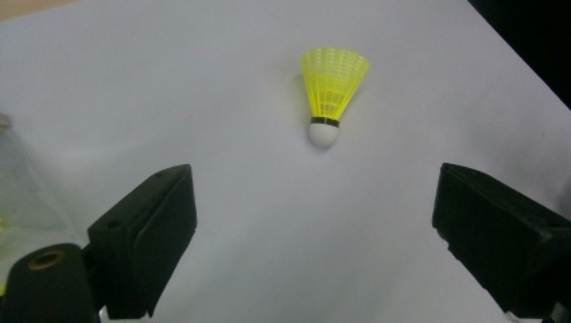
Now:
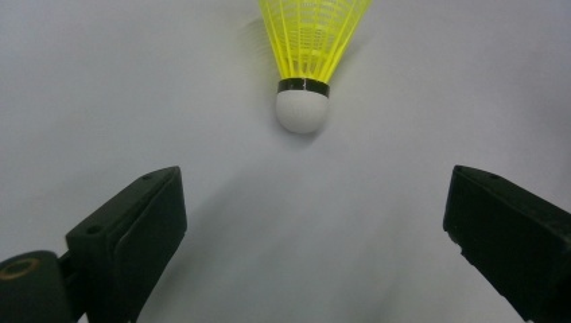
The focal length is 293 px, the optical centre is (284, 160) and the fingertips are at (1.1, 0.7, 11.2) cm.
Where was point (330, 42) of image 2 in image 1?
[341, 98]
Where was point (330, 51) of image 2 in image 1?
[341, 103]
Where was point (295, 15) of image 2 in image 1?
[324, 83]
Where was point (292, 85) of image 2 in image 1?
[319, 121]
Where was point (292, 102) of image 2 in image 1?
[318, 130]
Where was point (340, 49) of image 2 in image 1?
[346, 101]
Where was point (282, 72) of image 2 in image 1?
[313, 112]
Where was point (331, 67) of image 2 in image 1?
[341, 111]
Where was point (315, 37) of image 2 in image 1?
[333, 95]
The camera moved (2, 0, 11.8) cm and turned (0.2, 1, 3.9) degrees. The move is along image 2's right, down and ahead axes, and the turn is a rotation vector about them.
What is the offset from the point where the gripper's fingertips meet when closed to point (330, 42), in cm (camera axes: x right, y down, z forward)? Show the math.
Match in image 1: (341, 98)
Lens distortion: small
With the camera's turn undone = (341, 98) rotated by (-0.2, -1, -3.9) degrees = (331, 96)
Disparity in y = 96 − 42 = 54 px
Pixels from centre = 96 − 160 = -64 px
Depth = (focal length × move down − pixels from centre × move ahead) / disparity = (293 × 0 − (-64) × 11.8) / 54 = (0 − (-755.2)) / 54 = 755.2 / 54 = 14.0 cm
Right of the camera = (x − centre x) × depth / focal length = (330 − 284) × 14.0 / 293 = 2.2 cm
Down from the camera = (y − centre y) × depth / focal length = (42 − 160) × 14.0 / 293 = -5.6 cm
From the fingertips = (right, down, depth) − fingertips = (2.2, -5.6, 14.0) − (1.1, 0.7, 11.2) = (1.1, -6.3, 2.8) cm
Between the fingers? no
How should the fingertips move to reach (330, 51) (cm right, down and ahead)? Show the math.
Match in image 1: (341, 103)
Lens distortion: small
With the camera's turn undone = (341, 103) rotated by (-0.2, -1, -3.9) degrees = (332, 101)
Disparity in y = 101 − 51 = 50 px
Pixels from centre = 101 − 160 = -59 px
Depth = (focal length × move down − pixels from centre × move ahead) / disparity = (293 × 0 − (-59) × 11.8) / 50 = (0 − (-696.2)) / 50 = 696.2 / 50 = 13.9 cm
Right of the camera = (x − centre x) × depth / focal length = (330 − 284) × 13.9 / 293 = 2.2 cm
Down from the camera = (y − centre y) × depth / focal length = (51 − 160) × 13.9 / 293 = -5.2 cm
From the fingertips = (right, down, depth) − fingertips = (2.2, -5.2, 13.9) − (1.1, 0.7, 11.2) = (1.1, -5.9, 2.7) cm
Between the fingers? no
